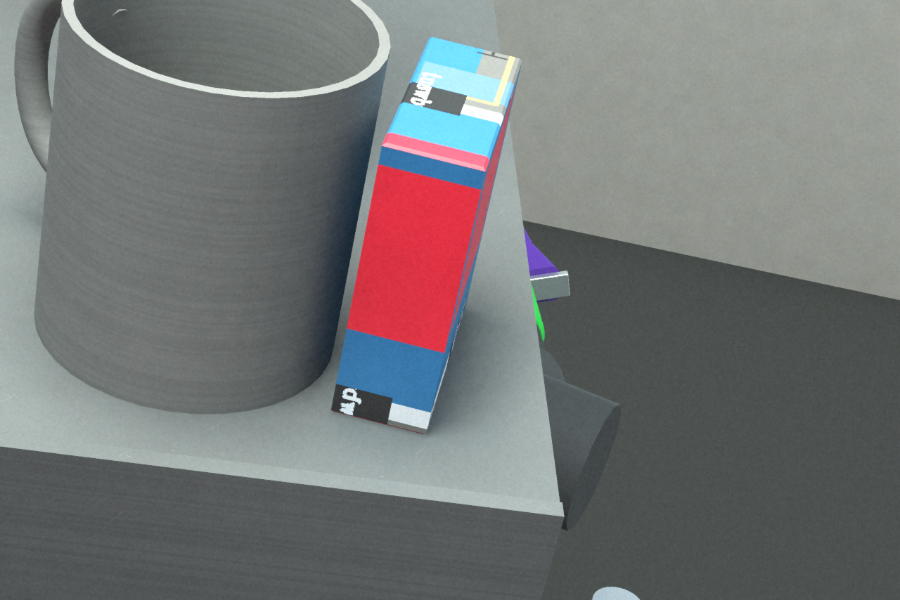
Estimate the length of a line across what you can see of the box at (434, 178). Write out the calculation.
True size ≈ 11.1 cm
Endpoints: (378, 422), (465, 45)
Size in pixels = √((465 - 378)² + (422 - 45)²) = 387 px
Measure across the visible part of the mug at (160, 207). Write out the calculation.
True size ≈ 8.6 cm
Endpoints: (43, 207), (359, 207)
Size in pixels = 359 - 43 = 316 px
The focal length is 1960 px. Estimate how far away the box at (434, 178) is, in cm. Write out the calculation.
Distance from the camera = focal length · true size / size in pixels = 1960 · 11.1 / 387 = 56.2 cm
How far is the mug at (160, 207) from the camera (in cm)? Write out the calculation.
Distance from the camera = focal length · true size / size in pixels = 1960 · 8.6 / 316 = 53.3 cm
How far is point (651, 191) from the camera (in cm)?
388.3
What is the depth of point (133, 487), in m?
0.520
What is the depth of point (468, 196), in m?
0.509
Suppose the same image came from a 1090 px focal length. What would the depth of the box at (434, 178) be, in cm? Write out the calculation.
Distance from the camera = focal length · true size / size in pixels = 1090 · 11.1 / 387 = 31.3 cm
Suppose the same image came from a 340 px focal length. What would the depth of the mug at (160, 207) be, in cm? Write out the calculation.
Distance from the camera = focal length · true size / size in pixels = 340 · 8.6 / 316 = 9.3 cm
